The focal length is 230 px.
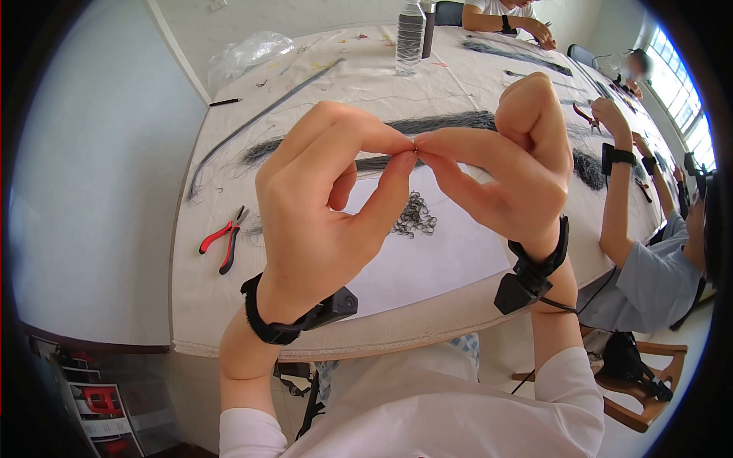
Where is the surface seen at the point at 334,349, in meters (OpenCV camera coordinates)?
(-0.043, 0.163, 0.288)

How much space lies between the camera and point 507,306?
0.16 metres

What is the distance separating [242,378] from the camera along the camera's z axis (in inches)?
7.96

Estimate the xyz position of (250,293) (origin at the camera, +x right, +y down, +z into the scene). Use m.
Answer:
(-0.094, 0.051, 0.169)

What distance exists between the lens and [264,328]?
6.18 inches

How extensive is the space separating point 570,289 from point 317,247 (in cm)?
30.3

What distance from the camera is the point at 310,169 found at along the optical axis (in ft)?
0.31

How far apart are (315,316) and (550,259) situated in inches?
8.54

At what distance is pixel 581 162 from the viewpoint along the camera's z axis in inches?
14.30

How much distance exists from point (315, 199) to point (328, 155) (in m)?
0.02

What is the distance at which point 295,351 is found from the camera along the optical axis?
0.942ft

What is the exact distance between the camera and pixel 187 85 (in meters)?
1.17

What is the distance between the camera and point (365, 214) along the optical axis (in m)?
0.12

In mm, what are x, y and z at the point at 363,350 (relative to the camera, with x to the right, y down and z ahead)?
(-3, 164, 287)

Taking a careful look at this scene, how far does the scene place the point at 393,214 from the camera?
0.12m
